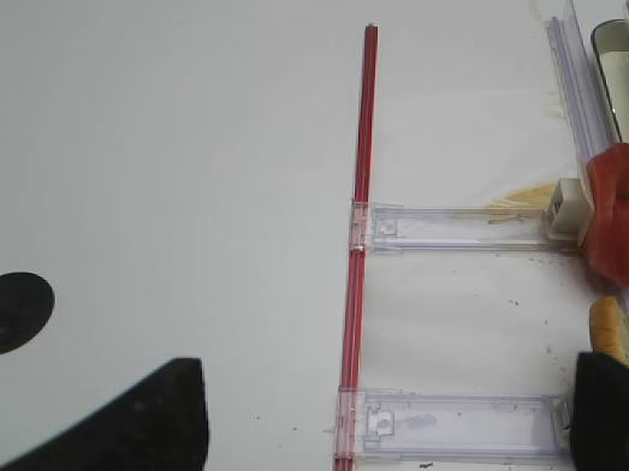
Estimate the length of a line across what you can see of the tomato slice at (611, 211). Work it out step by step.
Physical span: about 8.6 cm
Opposite edges: (608, 278), (616, 144)
Apparent span = sqrt((616 - 608)^2 + (278 - 144)^2) = 134 px
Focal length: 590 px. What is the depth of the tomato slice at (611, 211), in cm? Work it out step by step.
Distance = focal length * physical span / apparent span = 590 * 8.6 / 134 = 37.9 cm
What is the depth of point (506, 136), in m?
0.46
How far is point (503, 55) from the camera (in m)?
0.51
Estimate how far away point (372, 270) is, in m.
0.39
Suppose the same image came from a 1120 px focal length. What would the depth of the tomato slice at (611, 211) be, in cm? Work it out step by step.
Distance = focal length * physical span / apparent span = 1120 * 8.6 / 134 = 71.9 cm
